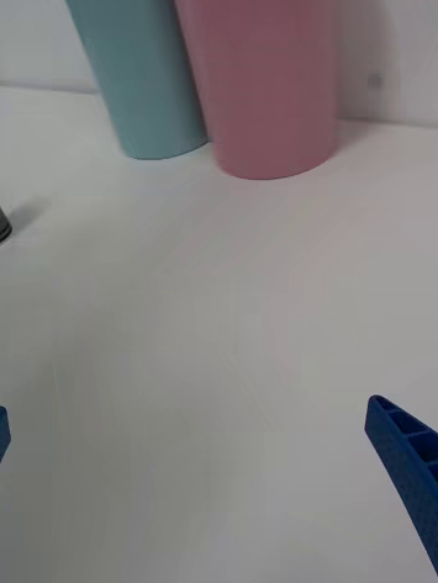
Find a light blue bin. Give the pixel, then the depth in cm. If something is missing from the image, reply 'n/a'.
[136, 47], 53.3 centimetres

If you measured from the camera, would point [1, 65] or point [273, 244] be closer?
point [273, 244]

